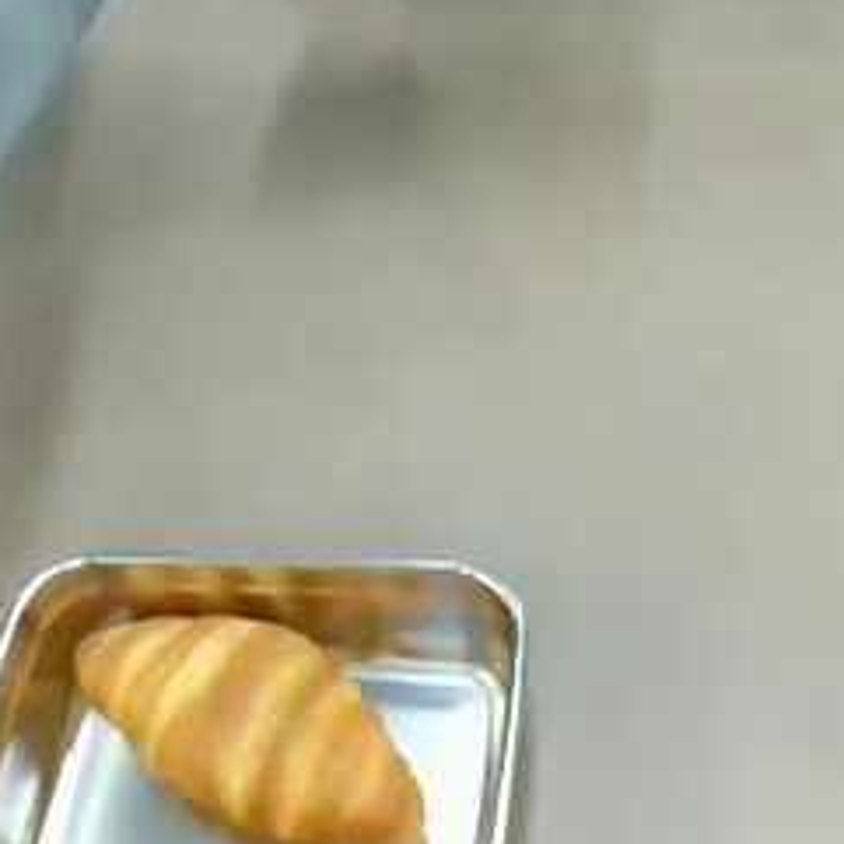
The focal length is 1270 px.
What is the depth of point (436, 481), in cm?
51.0
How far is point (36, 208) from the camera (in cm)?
68.7
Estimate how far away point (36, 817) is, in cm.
46.1
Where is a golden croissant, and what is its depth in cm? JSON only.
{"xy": [229, 705], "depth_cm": 42.4}
